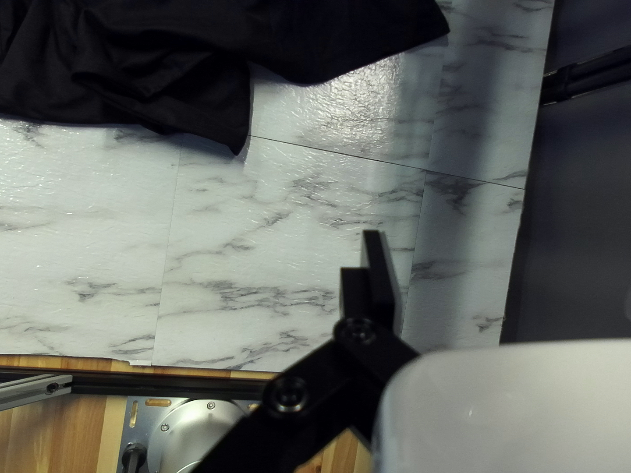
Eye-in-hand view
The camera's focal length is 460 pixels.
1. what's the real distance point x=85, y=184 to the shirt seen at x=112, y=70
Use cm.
12.2
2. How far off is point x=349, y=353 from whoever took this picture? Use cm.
10.0
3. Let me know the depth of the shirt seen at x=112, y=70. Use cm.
47.3
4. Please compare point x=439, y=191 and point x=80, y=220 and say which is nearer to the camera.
point x=80, y=220
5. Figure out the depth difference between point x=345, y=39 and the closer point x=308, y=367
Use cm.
45.4
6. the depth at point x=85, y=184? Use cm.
49.3
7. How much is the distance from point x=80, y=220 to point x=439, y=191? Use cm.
43.1
